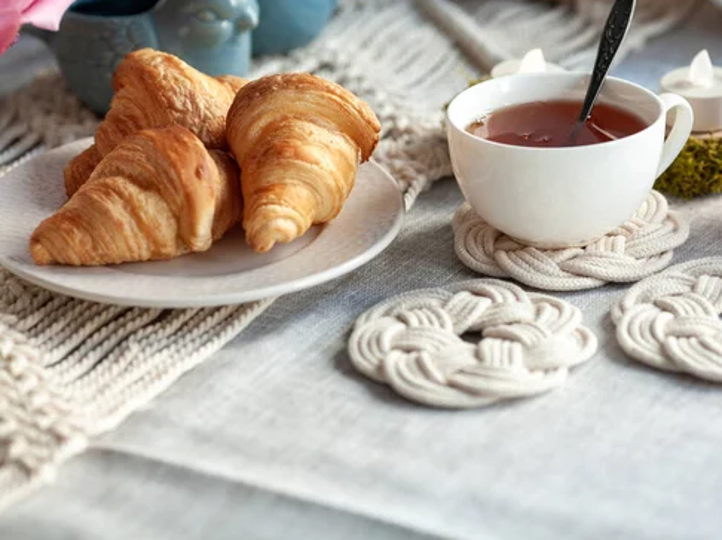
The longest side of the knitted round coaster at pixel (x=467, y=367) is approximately 11.1cm.
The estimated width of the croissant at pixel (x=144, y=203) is 5.7cm.
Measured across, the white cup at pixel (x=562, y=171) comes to 11.0cm.
